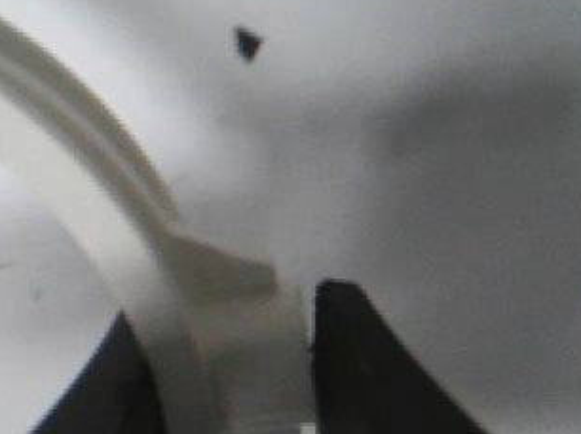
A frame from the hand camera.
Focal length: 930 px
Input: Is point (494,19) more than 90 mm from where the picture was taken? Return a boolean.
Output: true
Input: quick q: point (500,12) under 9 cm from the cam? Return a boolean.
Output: false
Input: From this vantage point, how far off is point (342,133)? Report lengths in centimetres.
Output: 14.7
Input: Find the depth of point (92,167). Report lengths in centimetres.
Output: 9.6
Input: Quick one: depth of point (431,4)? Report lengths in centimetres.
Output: 14.0
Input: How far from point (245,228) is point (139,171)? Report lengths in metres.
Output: 0.042
